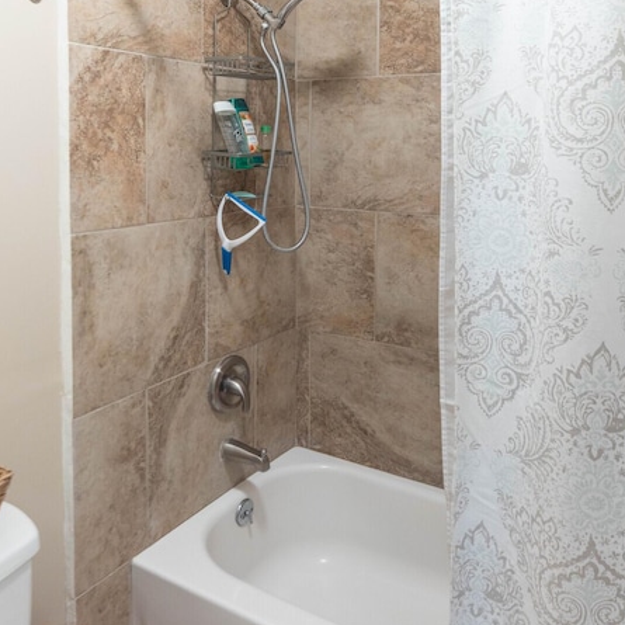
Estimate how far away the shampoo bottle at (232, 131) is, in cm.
189.2
